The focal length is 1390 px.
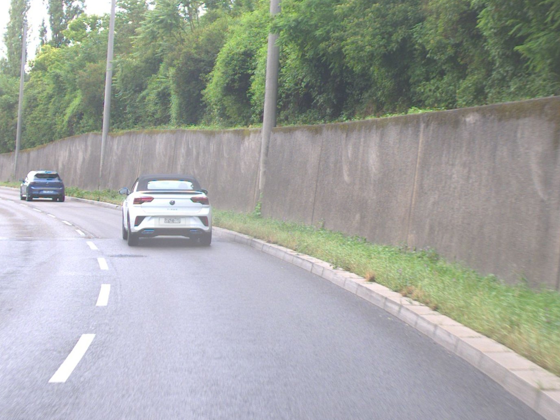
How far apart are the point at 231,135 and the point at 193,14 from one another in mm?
19772

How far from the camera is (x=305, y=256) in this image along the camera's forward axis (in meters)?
24.0

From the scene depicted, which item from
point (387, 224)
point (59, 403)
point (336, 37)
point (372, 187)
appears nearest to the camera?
point (59, 403)

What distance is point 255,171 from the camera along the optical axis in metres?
40.2

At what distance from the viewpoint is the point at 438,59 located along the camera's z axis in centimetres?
2842

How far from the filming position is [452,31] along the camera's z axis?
24.0m

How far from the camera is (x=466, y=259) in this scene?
61.8ft

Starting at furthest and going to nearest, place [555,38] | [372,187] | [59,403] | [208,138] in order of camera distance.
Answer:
[208,138] > [372,187] > [555,38] > [59,403]

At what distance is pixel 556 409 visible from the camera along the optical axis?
28.9ft

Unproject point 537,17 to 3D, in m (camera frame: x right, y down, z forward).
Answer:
(3.97, -2.95, 21.44)

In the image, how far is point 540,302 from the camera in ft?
43.2

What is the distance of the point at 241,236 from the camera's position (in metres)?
32.8

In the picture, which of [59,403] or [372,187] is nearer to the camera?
[59,403]

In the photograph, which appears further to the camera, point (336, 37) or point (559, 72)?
point (336, 37)

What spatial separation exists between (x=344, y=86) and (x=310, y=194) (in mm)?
5555

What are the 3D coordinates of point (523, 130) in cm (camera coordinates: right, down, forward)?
(295, -95, 1681)

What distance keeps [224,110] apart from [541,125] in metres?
39.4

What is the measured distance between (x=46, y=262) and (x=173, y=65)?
42.8 meters

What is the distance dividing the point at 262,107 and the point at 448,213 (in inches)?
1050

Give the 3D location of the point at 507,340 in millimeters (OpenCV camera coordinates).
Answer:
(1905, 1087, 11632)

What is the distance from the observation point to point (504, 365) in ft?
34.4

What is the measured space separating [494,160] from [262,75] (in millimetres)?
28219
